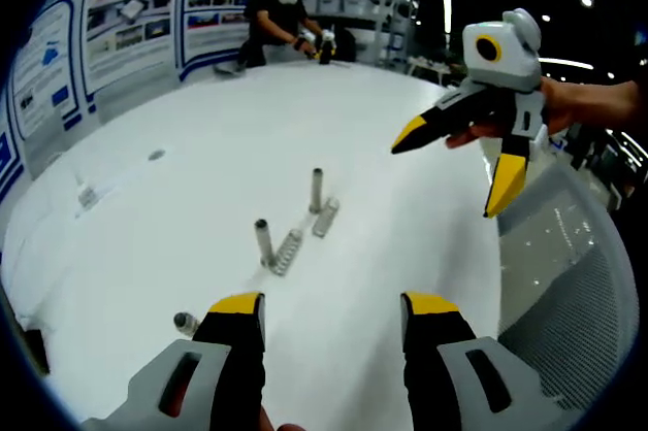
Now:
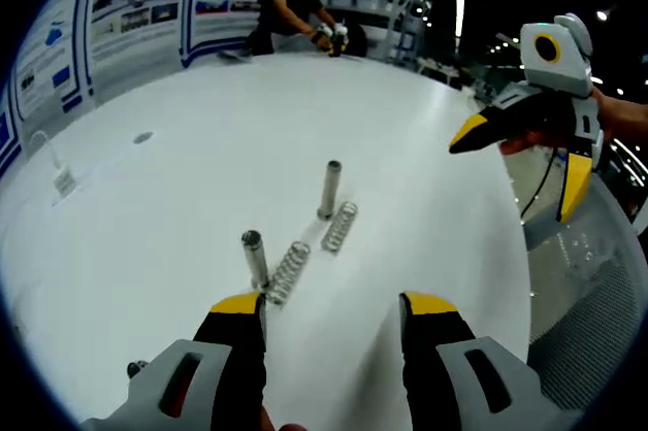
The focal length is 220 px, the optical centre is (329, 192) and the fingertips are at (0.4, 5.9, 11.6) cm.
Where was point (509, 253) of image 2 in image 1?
[479, 239]
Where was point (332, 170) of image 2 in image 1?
[317, 175]
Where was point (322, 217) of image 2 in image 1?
[312, 211]
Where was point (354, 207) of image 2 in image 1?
[337, 203]
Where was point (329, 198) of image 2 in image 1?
[316, 197]
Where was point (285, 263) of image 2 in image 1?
[285, 246]
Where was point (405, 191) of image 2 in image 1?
[381, 187]
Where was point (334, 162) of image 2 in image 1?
[318, 169]
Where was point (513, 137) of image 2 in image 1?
[456, 133]
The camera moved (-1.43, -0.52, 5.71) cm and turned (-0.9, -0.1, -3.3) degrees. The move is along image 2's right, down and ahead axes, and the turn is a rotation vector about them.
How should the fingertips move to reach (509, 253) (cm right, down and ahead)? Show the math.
In image 1: (479, 239)
Lens distortion: too large to triangulate
Depth by eye ≈ 19.4 cm
Right of the camera ≈ 22.0 cm
Down from the camera ≈ 7.4 cm
From the fingertips = (right, down, depth) - fingertips = (22.0, 7.4, 19.4) - (0.4, 5.9, 11.6) = (21.6, 1.5, 7.8) cm
Between the fingers? no
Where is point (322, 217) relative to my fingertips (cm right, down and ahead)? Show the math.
In image 1: (312, 211)
Lens distortion: small
Without the rotation = (312, 211) rotated by (0.9, 0.1, 3.3) degrees = (311, 207)
Parallax in x = 311 - 322 = -11 px
Pixels from centre = 311 - 329 = -18 px
Depth = (focal length × move right - pixels from centre × move ahead) / parallax = (220 × (-1.43) - (-18) × 5.71) / (-11) = (-314.6 - (-102.78)) / (-11) = -211.82 / (-11) = 19.3 cm
Right of the camera = (x - centre x) × depth / focal length = (322 - 329) × 19.3 / 220 = -0.6 cm
Down from the camera = (y - centre y) × depth / focal length = (217 - 192) × 19.3 / 220 = 2.2 cm
From the fingertips = (right, down, depth) - fingertips = (-0.6, 2.2, 19.3) - (0.4, 5.9, 11.6) = (-1.0, -3.7, 7.7) cm
Between the fingers? no
